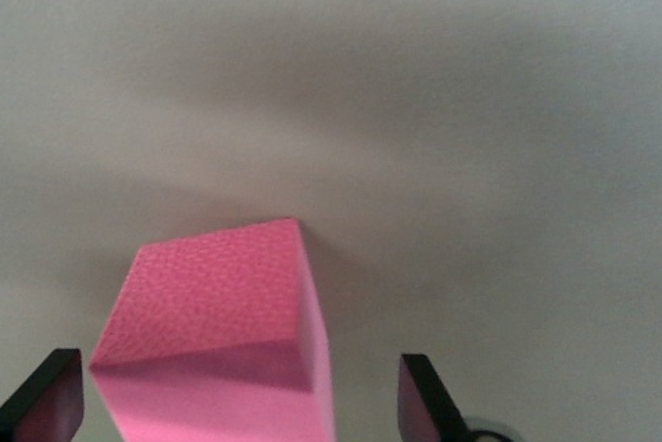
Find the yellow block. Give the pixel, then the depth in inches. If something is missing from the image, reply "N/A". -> N/A
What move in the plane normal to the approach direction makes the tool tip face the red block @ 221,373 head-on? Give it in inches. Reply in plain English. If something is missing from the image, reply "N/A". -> Adjust 0.1 inches left and 0.6 inches up.
